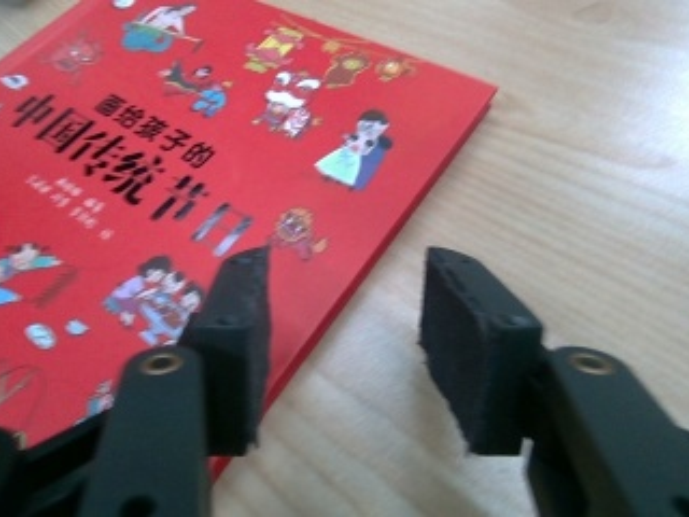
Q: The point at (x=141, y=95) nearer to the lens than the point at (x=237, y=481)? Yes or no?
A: No.
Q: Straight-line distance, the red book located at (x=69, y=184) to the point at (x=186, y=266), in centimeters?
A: 5.9
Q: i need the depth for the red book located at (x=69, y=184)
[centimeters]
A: 14.5
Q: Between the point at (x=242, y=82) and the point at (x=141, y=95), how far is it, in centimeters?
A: 3.7
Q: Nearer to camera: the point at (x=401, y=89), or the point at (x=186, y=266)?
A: point at (x=186, y=266)
